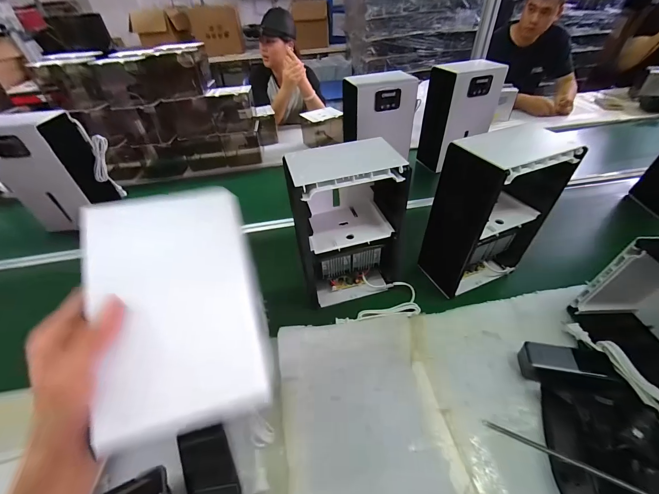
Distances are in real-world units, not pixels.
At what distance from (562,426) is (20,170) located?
1.46m

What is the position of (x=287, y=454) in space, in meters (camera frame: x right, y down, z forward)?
(-0.069, 0.339, 0.464)

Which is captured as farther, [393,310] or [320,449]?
[393,310]

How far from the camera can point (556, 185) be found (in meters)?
0.60

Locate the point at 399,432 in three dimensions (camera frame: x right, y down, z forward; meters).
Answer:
(0.119, 0.315, 0.482)

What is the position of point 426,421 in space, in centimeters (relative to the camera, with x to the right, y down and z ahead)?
(16.6, 30.1, 48.9)

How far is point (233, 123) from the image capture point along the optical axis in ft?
4.45

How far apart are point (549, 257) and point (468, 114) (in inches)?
30.53

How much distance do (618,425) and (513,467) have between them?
16.6 centimetres

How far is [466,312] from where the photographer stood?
0.64 m

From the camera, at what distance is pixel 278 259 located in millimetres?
745

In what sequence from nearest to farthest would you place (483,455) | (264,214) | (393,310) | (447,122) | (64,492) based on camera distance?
(64,492) → (483,455) → (393,310) → (447,122) → (264,214)

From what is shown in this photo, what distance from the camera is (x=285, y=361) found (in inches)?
22.17

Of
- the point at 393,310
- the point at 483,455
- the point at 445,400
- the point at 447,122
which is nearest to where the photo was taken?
the point at 483,455

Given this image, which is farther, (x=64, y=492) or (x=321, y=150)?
(x=321, y=150)

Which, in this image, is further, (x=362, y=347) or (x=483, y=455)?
(x=362, y=347)

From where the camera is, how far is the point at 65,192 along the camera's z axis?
35.48 inches

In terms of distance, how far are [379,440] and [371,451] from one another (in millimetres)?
22

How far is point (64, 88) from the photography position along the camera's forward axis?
1.29 metres

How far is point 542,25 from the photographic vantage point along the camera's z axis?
1.57 metres

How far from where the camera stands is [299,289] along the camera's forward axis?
2.454 feet

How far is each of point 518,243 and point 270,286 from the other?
0.63 m

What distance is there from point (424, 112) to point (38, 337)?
4.220 feet
